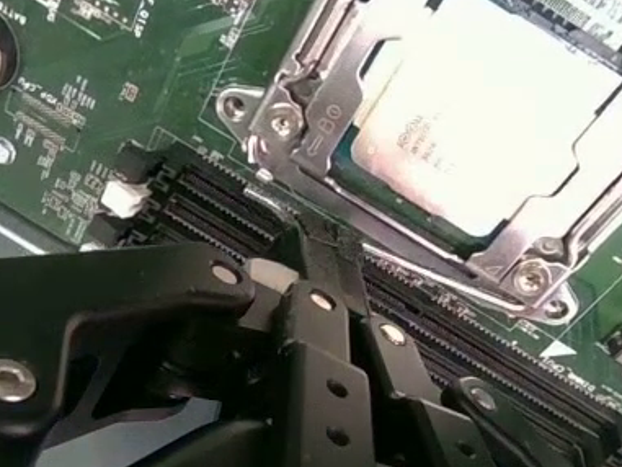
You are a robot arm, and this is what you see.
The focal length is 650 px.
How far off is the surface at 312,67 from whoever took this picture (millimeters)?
146 millimeters.

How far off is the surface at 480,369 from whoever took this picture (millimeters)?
174 millimeters.

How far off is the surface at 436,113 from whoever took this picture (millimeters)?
143 millimeters.

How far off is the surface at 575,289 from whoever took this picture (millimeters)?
162 millimeters.

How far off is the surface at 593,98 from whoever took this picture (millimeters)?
137 millimeters.

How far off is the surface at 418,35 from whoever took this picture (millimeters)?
138 millimeters.

